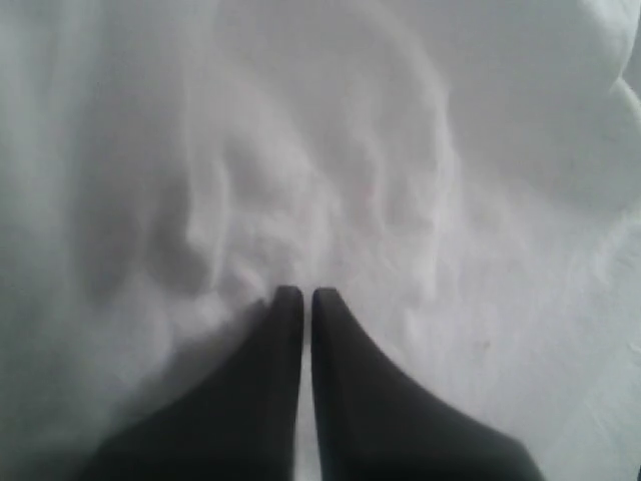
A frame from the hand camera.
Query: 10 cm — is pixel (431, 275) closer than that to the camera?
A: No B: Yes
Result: A
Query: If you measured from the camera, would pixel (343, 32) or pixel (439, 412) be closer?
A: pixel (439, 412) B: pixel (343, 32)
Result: A
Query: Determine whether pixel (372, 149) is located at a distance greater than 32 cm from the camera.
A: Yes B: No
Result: B
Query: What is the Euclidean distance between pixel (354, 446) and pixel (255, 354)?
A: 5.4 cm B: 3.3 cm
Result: B
